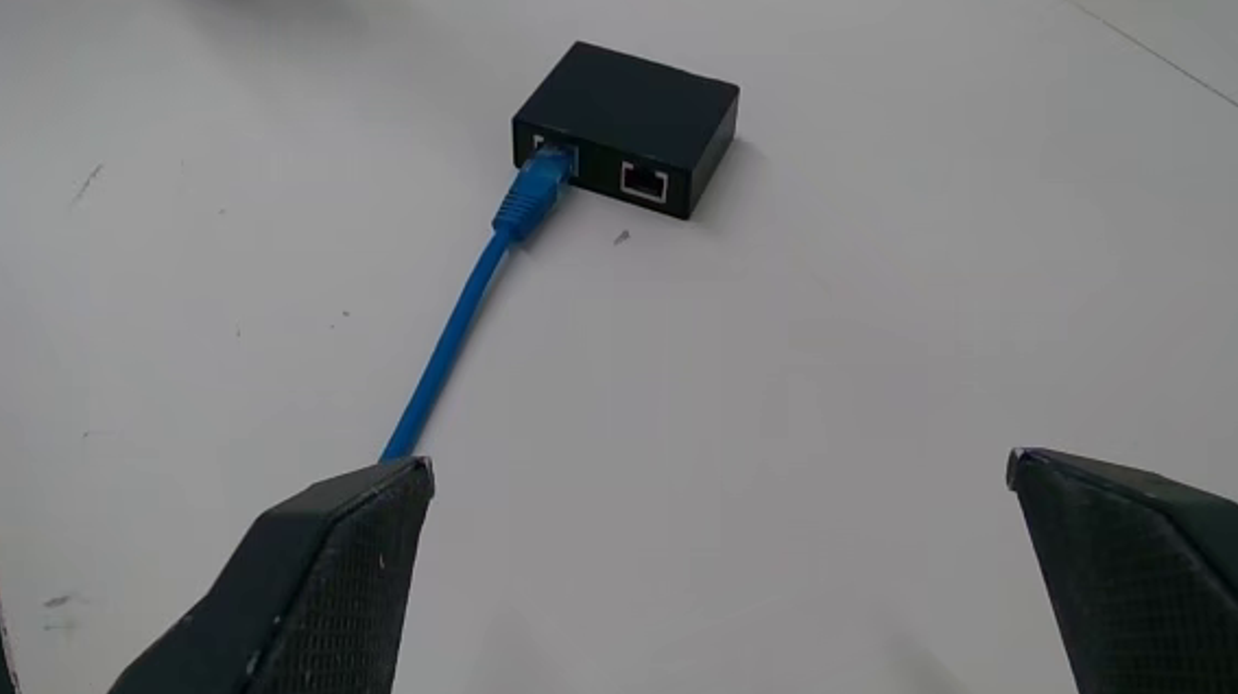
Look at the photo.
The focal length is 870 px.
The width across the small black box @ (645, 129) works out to 5.7 centimeters.
